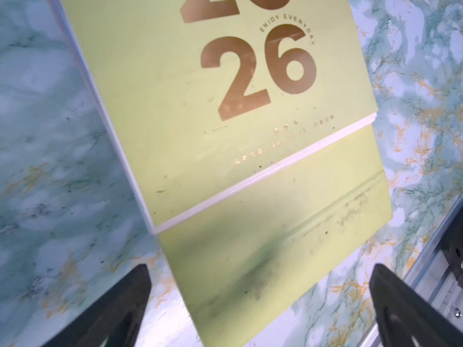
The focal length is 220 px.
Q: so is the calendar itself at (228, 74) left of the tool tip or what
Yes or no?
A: yes
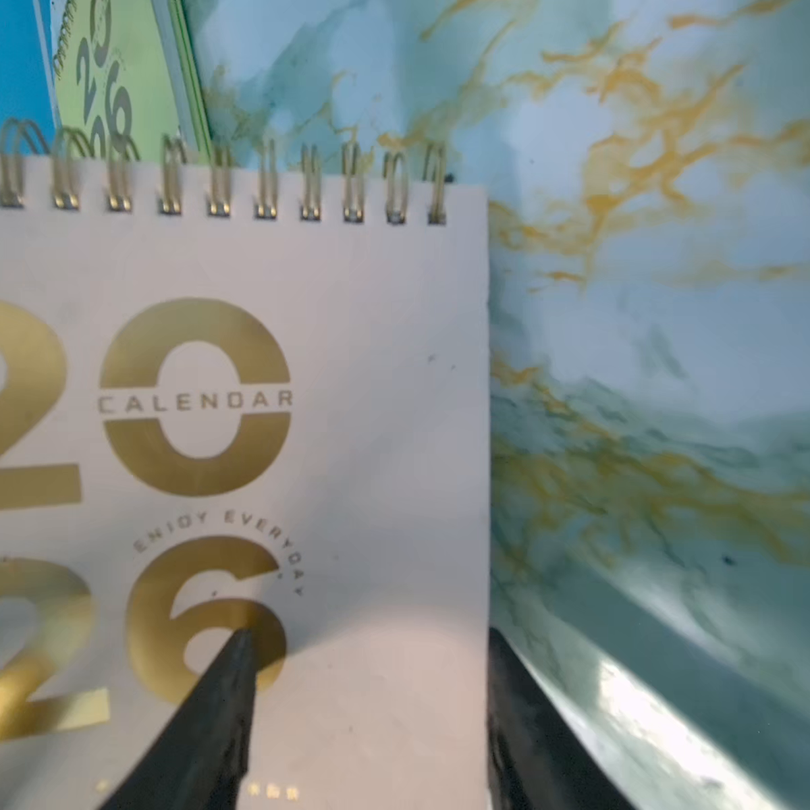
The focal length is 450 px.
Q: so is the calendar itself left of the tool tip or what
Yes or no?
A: yes
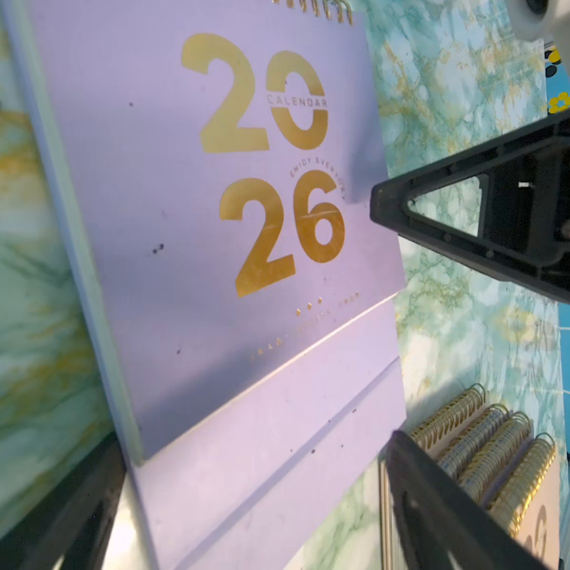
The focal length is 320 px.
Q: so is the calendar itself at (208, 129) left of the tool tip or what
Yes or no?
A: yes
